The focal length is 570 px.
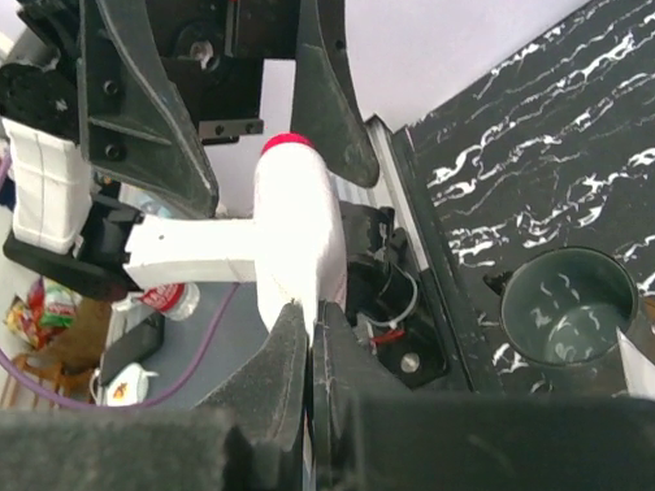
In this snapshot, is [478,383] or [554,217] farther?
[554,217]

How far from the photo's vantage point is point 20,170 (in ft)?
1.476

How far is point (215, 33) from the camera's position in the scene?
0.951ft

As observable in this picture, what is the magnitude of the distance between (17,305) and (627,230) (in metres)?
2.522

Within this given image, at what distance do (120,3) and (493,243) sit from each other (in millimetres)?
448

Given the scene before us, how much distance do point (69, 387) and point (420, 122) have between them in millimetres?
2206

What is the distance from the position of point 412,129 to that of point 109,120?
56.2 cm

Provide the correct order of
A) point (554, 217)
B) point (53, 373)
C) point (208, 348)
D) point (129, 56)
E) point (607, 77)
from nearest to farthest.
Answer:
point (129, 56) < point (554, 217) < point (607, 77) < point (208, 348) < point (53, 373)

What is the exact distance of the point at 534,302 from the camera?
0.423 m

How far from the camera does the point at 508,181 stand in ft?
2.008

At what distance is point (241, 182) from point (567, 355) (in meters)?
0.550

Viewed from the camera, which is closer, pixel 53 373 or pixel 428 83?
pixel 428 83

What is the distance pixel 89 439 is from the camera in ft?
0.106

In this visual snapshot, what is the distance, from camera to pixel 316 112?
12.08 inches

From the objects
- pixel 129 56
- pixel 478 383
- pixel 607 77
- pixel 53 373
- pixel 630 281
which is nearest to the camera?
pixel 129 56

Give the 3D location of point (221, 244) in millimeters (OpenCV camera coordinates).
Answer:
(-102, -1, 542)

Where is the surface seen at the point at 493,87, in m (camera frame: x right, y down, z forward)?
(0.208, -0.198, 0.706)

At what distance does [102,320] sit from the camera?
2.292 metres

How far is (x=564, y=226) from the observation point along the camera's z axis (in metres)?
0.541

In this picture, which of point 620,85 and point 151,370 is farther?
point 151,370

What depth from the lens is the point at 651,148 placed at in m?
0.526

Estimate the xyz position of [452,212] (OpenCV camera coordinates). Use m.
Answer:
(0.142, -0.038, 0.640)

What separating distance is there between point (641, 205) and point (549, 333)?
0.160m
